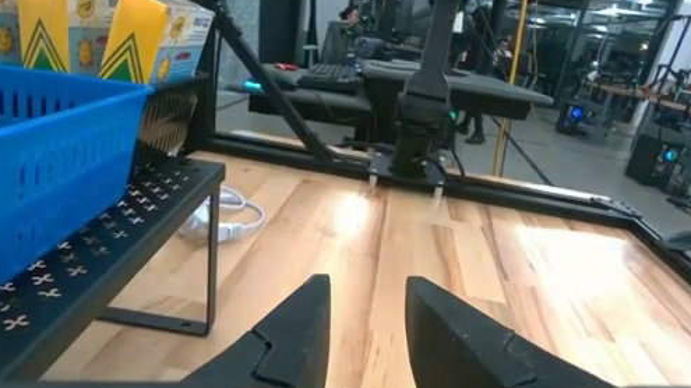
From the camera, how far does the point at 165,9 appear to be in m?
0.222

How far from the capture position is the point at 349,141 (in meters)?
0.982

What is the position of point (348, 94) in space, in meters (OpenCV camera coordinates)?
(0.006, -0.255, 1.177)

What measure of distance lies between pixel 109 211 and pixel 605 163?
18.376ft

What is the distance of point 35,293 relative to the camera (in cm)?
14.7

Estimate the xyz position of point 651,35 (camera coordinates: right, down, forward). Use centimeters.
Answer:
(292.1, -151.1, 445.0)

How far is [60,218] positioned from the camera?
0.555 feet

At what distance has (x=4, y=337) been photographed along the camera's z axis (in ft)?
0.417

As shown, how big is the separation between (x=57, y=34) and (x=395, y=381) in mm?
302

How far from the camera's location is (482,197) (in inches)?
29.24

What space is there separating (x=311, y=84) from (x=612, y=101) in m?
4.967

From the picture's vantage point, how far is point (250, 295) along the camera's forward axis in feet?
1.314

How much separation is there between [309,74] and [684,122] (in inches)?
178.43

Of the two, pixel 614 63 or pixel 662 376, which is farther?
pixel 614 63

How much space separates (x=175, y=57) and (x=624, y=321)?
0.478m

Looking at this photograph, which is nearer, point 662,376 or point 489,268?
point 662,376

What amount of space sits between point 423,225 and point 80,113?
0.508 meters

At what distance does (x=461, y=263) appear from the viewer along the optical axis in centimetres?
52.6

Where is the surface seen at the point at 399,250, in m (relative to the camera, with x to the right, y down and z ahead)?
(0.063, 0.067, 0.532)

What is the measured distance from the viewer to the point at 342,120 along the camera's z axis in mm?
1102

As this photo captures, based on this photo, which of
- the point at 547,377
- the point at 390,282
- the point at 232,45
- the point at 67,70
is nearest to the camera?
the point at 547,377

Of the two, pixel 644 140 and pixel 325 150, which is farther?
pixel 644 140

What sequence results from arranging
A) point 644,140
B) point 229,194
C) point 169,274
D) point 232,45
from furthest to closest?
point 644,140 → point 232,45 → point 229,194 → point 169,274
